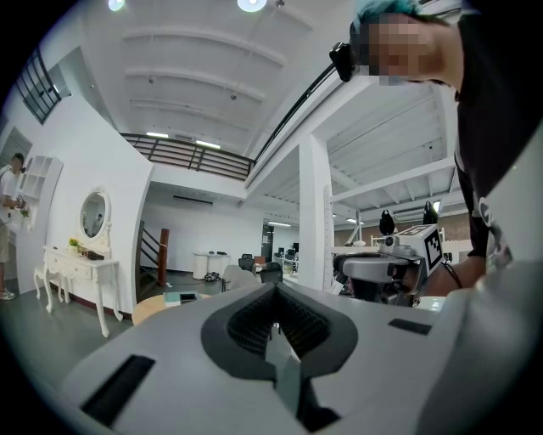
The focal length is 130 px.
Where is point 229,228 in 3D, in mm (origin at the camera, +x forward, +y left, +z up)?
(4223, 1476, -395)

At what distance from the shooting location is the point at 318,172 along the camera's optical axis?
3.757 feet

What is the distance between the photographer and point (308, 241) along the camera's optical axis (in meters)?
1.06

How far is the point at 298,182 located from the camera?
2846 millimetres

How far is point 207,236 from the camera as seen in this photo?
3.86m

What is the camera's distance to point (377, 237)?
14.102 ft

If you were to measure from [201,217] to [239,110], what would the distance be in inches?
173.65

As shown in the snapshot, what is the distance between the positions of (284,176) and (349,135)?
126.3 centimetres

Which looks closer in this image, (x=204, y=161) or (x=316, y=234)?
(x=316, y=234)

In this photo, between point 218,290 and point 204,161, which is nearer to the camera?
point 218,290

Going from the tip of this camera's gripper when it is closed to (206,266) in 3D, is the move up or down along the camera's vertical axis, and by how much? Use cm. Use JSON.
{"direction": "down", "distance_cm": 140.2}

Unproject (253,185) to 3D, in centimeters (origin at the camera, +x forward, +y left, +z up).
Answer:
(297.3, 46.6, 75.6)

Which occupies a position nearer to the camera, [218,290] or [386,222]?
[386,222]

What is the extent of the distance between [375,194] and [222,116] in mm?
6076

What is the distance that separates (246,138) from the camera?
5268mm

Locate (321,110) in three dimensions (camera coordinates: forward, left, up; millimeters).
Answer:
(1096, -520, 1160)

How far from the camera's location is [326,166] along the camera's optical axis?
1229 mm

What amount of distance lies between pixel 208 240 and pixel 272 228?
11.129 feet

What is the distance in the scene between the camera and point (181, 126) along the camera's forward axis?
4562mm

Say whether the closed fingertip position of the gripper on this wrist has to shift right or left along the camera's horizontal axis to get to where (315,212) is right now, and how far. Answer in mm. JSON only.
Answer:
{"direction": "right", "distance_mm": 346}

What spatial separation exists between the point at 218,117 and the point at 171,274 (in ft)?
19.68

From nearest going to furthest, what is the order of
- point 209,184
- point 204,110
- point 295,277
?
point 295,277
point 209,184
point 204,110

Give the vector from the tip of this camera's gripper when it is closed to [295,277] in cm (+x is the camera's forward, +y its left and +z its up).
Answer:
(243.7, -47.4, -121.8)

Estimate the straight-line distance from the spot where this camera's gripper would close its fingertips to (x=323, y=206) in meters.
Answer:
1.09

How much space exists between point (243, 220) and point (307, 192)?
3636mm

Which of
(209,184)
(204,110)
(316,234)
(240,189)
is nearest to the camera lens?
(316,234)

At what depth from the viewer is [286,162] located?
6.212 ft
